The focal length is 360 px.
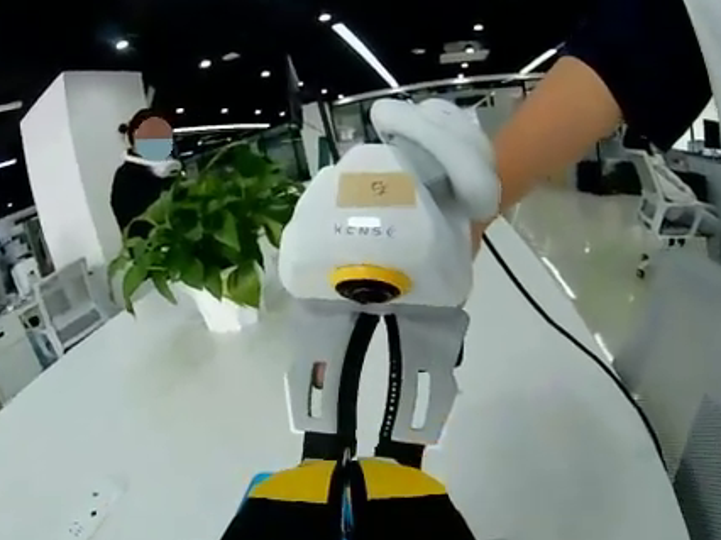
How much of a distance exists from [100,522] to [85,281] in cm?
238.0

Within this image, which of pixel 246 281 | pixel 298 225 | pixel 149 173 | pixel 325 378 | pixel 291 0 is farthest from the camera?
pixel 291 0

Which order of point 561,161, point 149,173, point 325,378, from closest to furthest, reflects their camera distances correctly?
point 325,378 < point 561,161 < point 149,173

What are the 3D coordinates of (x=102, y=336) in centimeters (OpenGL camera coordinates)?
(-71.7, -17.0, -79.4)

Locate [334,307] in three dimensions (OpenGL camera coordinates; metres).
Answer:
(-0.012, -0.017, -0.163)

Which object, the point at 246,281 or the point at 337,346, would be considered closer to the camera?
the point at 337,346

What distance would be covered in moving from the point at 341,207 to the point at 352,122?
6054mm

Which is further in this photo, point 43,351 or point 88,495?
point 43,351

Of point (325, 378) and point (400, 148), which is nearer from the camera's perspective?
point (400, 148)

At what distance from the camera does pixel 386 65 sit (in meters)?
4.940

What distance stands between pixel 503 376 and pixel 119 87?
383.5cm

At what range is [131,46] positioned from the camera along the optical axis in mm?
2464

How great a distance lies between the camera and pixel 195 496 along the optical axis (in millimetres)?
286

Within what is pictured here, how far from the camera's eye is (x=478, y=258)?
76.8 centimetres

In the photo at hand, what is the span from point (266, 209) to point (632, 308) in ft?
7.753

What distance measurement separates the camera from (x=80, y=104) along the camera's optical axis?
84.70 inches

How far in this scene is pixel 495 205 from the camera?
122 millimetres

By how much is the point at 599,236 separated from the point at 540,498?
12.244ft

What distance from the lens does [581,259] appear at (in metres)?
2.689

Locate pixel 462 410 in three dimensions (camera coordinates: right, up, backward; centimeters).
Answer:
(11.2, -14.9, -35.3)

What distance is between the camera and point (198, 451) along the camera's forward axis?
1.163 feet

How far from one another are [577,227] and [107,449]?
4206 millimetres

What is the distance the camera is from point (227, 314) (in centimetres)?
64.7
